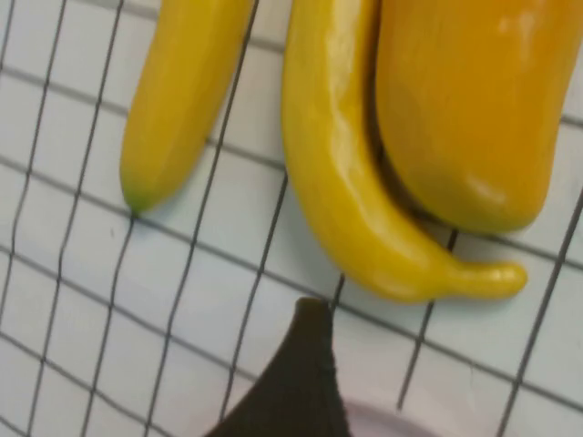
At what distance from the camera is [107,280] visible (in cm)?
31.4

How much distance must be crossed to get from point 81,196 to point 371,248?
0.623ft

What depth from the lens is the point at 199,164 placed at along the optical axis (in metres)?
0.285

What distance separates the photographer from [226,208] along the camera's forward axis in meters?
0.279

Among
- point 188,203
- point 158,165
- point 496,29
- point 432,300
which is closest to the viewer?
point 496,29

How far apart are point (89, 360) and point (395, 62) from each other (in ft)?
0.795

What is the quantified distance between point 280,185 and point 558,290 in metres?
0.127

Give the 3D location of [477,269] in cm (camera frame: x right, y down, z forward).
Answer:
(7.3, 1.7, 21.2)

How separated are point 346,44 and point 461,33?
5.1 centimetres

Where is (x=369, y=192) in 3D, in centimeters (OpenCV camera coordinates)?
(3.1, -1.3, 21.2)

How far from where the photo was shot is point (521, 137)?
0.172m

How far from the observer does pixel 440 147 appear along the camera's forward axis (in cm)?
17.8

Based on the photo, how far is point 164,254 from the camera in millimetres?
296

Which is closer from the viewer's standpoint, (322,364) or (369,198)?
(322,364)

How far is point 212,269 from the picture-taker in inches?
11.16

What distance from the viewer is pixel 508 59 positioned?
166 millimetres

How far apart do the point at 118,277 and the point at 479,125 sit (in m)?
0.216

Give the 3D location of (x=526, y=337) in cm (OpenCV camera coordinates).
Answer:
(9.3, 4.4, 21.7)

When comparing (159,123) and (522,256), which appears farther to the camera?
(159,123)

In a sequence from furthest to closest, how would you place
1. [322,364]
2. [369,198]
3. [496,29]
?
[369,198] → [496,29] → [322,364]

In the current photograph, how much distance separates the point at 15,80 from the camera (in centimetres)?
33.8

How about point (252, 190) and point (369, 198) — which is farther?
point (252, 190)

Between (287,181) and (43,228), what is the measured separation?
166 mm
